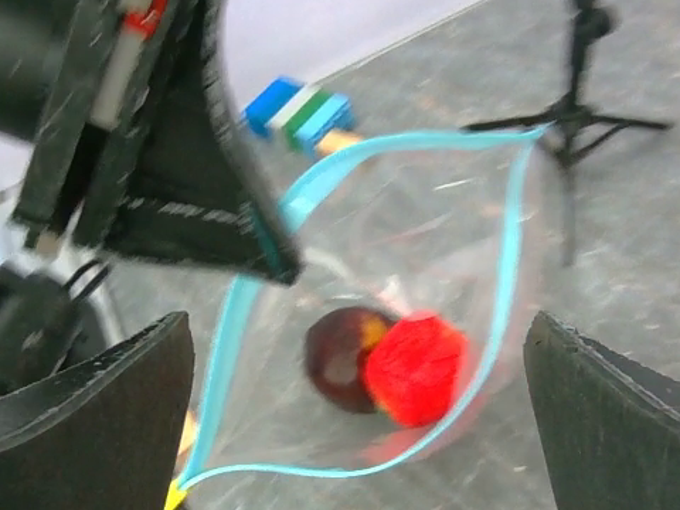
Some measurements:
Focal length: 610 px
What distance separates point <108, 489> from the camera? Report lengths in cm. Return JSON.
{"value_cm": 10}

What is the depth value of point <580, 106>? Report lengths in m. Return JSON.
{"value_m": 0.49}

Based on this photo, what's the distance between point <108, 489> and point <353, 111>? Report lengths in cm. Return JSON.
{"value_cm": 59}

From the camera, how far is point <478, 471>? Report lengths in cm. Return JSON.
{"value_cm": 41}

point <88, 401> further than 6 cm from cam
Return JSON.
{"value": true}

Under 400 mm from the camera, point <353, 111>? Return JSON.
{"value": false}

